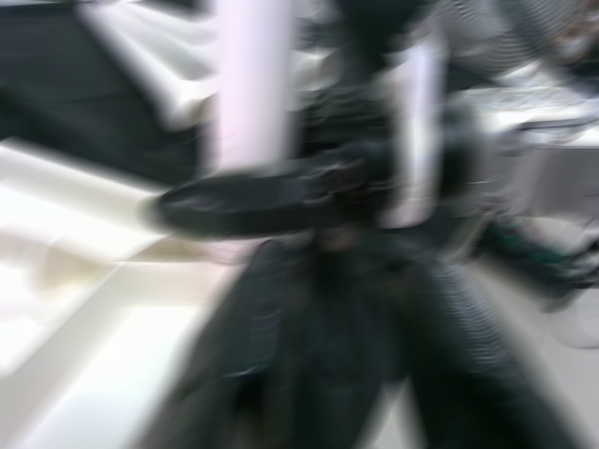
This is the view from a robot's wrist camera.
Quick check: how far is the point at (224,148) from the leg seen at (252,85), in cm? about 2.4 cm
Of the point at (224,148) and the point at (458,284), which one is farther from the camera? the point at (224,148)
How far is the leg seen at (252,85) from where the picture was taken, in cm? about 12.2 cm
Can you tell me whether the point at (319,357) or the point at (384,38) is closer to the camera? the point at (384,38)
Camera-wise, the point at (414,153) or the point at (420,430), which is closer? the point at (420,430)
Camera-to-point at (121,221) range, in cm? about 18.8 cm
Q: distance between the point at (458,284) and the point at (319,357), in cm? about 11.8 cm
